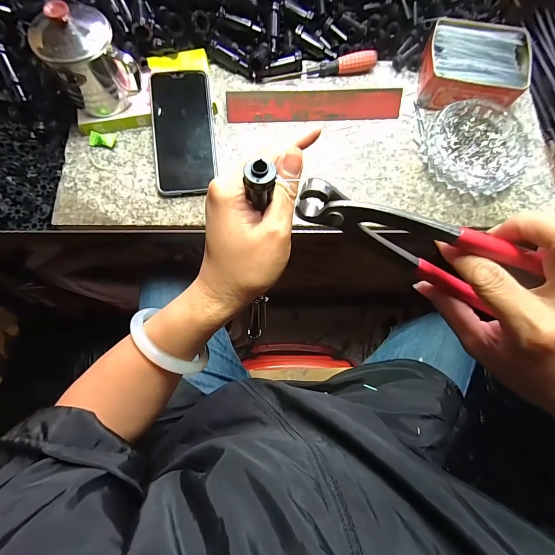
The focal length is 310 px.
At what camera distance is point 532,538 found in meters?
0.197

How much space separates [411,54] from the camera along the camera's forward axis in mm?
433

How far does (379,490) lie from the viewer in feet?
0.793

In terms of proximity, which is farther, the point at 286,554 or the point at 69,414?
the point at 69,414

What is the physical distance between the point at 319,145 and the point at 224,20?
22.6cm

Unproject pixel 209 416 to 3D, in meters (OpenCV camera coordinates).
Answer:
(-0.091, 0.184, 0.408)

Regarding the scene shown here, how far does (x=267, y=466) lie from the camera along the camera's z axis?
0.751ft

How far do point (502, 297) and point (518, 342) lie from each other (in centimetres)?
2.6

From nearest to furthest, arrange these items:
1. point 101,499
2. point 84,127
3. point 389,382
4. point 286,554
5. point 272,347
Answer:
point 286,554
point 101,499
point 84,127
point 389,382
point 272,347

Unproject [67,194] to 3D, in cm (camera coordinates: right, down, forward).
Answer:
(-26.7, -10.6, 39.0)

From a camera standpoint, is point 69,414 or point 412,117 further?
point 412,117

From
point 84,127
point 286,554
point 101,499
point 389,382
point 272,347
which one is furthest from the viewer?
point 272,347

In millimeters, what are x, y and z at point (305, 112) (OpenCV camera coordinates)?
(37, -223, 414)

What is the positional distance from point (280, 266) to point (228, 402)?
0.903 feet

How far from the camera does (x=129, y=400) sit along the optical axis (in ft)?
0.770

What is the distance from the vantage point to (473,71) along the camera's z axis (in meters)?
0.388

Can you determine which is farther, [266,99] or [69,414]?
[266,99]

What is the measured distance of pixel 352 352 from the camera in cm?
110.4

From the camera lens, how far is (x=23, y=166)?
1.326ft

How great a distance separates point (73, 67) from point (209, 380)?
1.419 feet

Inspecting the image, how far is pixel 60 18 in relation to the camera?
1.042 ft

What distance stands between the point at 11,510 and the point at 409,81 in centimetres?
60.7

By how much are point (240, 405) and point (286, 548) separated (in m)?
0.226
